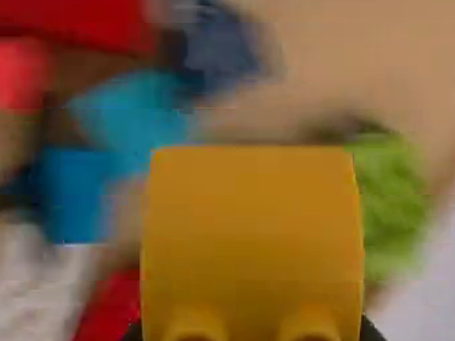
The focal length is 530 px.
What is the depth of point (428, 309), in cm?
24.4
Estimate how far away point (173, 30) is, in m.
0.178
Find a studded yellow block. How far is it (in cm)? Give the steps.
Location: (253, 258)
Edge pixels: (142, 310), (360, 310)
Apparent size = 360 - 142 = 218 px
Physical size: about 3.2 cm
Depth = focal length * physical size / apparent size = 530 * 3.2 / 218 = 7.8 cm
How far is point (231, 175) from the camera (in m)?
0.085
